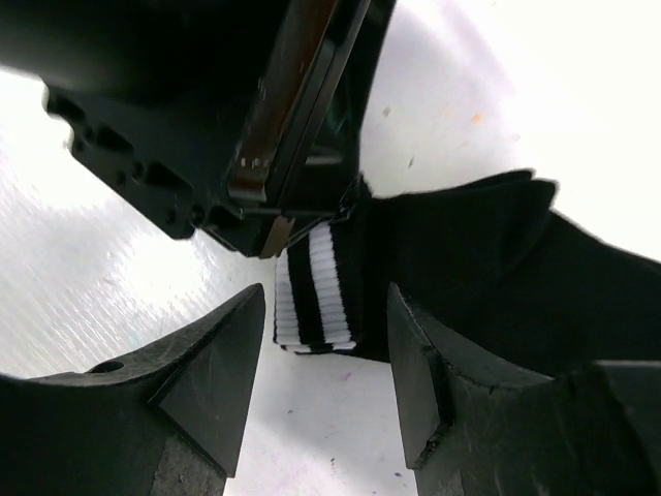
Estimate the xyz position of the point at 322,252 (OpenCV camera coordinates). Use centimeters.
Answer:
(-0.7, 0.3, 16.5)

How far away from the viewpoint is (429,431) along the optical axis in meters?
0.08

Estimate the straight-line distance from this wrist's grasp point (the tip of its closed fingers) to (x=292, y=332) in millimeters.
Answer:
27

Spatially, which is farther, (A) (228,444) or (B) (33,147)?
(B) (33,147)

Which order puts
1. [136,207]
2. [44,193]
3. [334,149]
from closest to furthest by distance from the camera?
[136,207]
[334,149]
[44,193]

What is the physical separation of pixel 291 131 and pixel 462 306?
131 millimetres

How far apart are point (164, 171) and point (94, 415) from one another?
5.0 centimetres

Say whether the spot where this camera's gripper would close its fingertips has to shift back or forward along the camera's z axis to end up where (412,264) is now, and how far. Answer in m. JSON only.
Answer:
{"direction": "forward", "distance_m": 0.032}

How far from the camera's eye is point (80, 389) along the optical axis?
0.05 meters

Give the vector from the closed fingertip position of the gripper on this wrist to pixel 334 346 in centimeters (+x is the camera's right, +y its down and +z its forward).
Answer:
(0.3, 2.3, 1.8)

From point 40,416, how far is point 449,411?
0.05m

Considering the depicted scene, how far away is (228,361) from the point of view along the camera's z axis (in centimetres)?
10.2

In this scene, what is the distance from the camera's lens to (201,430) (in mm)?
84

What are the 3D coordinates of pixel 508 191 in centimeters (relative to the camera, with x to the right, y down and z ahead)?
(7.5, -2.4, 17.9)

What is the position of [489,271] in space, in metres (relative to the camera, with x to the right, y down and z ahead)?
(0.066, 0.011, 0.179)

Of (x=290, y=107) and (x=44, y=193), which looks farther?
(x=44, y=193)

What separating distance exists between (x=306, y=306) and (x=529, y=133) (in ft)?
0.44

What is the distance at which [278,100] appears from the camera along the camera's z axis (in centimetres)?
7.0

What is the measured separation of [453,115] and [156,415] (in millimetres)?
177

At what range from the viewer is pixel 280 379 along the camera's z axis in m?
0.18

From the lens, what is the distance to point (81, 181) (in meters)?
0.18

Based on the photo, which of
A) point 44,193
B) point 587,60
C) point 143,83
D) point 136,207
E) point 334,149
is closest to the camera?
point 143,83

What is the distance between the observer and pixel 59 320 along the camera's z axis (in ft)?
0.57

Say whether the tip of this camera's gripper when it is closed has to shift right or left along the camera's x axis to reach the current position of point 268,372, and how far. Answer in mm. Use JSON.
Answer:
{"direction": "left", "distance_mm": 26}

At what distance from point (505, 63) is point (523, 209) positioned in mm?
74

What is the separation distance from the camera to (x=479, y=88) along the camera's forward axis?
0.637 feet
